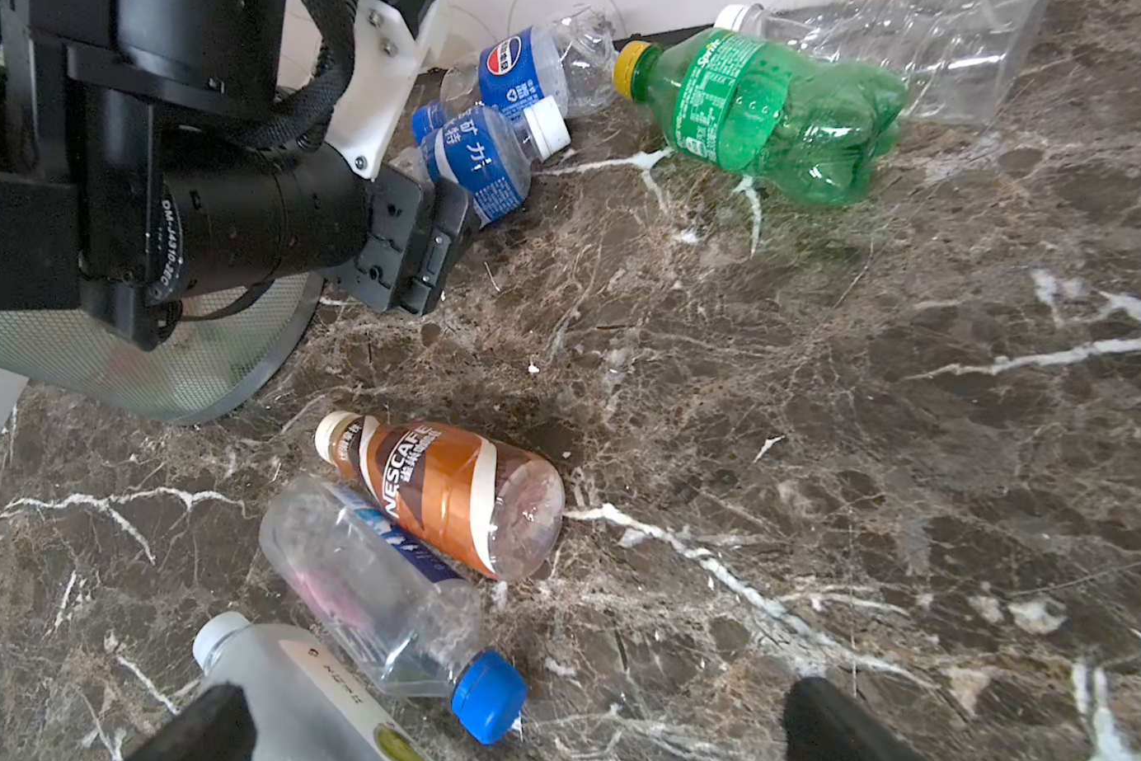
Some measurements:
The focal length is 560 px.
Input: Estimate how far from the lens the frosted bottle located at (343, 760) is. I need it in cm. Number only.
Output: 24.4
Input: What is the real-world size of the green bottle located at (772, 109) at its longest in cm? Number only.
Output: 15.9
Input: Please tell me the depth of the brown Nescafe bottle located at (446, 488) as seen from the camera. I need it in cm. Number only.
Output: 25.5
